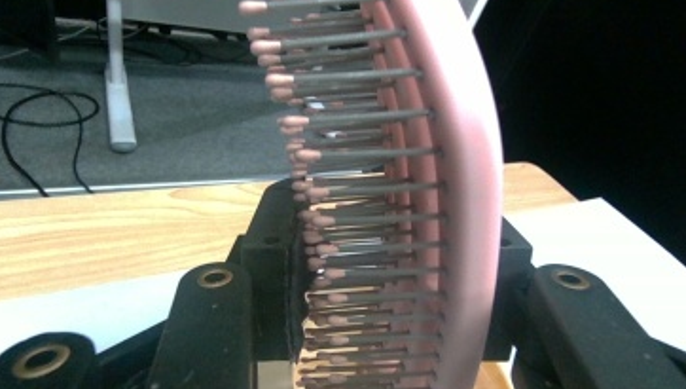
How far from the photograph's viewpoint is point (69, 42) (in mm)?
1558

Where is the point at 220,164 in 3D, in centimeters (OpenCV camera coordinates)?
(-39.6, -9.8, 132.2)

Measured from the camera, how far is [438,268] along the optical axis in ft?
0.248

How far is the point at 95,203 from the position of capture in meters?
0.292

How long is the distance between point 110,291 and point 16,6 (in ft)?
4.624

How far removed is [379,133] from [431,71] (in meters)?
0.018

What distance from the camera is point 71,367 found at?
0.177 ft

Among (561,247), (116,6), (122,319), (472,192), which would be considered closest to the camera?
(472,192)

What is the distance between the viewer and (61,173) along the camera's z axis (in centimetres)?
109.7

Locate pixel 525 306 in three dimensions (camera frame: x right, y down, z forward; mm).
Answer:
(33, 20, 74)

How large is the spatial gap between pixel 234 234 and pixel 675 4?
1176 mm

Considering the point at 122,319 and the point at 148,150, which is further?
the point at 148,150

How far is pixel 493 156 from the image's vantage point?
6.9 centimetres

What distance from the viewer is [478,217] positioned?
0.231 ft

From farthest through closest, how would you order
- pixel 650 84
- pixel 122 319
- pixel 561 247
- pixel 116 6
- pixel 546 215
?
pixel 116 6
pixel 650 84
pixel 546 215
pixel 561 247
pixel 122 319

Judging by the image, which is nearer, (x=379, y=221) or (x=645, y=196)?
(x=379, y=221)

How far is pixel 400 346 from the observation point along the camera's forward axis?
0.083m

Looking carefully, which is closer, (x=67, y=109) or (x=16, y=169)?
(x=16, y=169)

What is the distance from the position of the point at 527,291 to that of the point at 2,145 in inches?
56.32

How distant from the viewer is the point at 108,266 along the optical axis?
25.8 centimetres

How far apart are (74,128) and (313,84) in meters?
1.435

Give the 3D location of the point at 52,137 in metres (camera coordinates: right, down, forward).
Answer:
(-0.858, -0.168, 1.180)

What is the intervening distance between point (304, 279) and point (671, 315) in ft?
1.402
